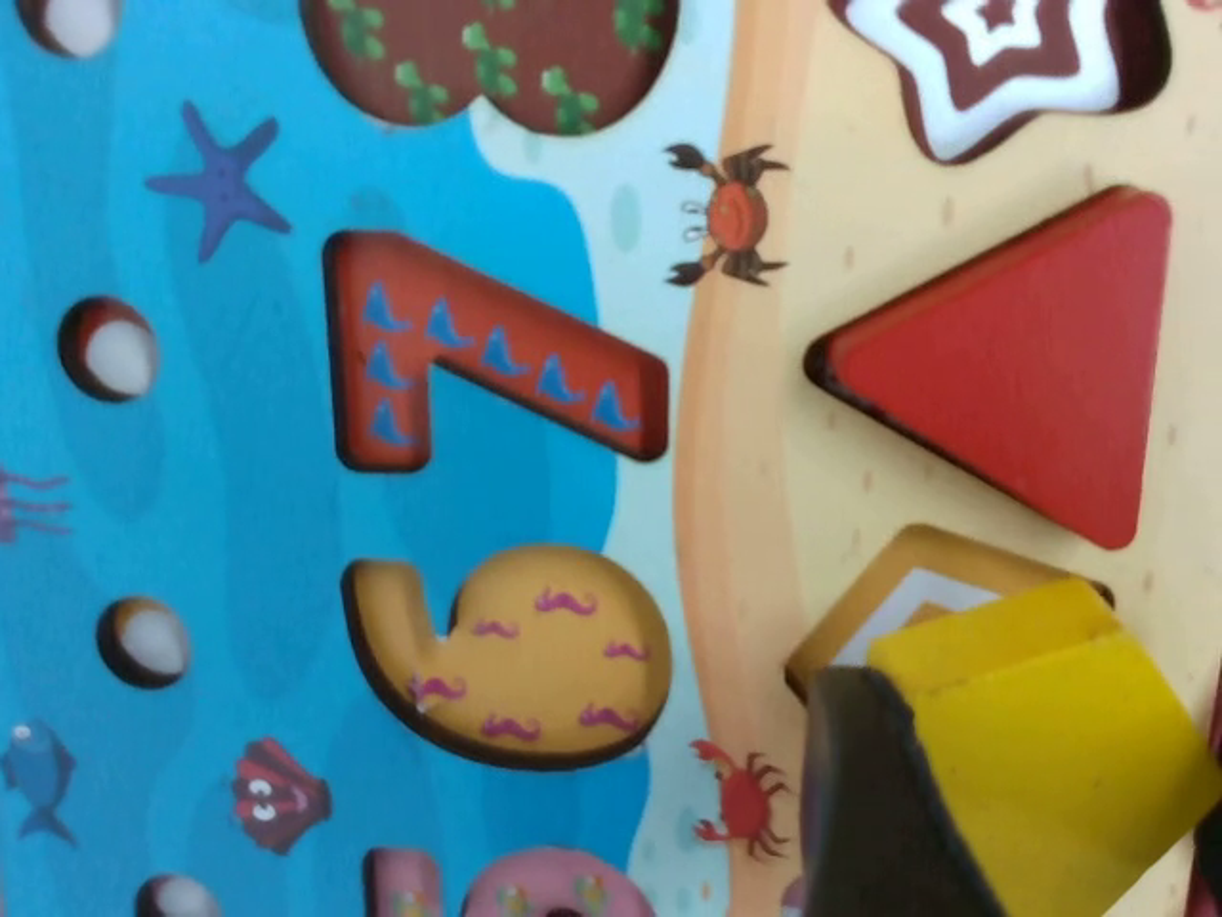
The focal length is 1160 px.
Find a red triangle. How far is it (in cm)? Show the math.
Position in the image: (1022, 365)
Opposite edges: (960, 463), (1120, 187)
Apparent span = sqrt((1120 - 960)^2 + (463 - 187)^2) = 319 px
Physical span ≈ 3.1 cm
Distance = focal length * physical span / apparent span = 1160 * 3.1 / 319 = 11.3 cm
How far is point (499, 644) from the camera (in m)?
0.140
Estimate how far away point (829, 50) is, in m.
0.116
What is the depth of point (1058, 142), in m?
0.115
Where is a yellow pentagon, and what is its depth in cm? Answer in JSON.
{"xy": [1049, 730], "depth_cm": 10.9}
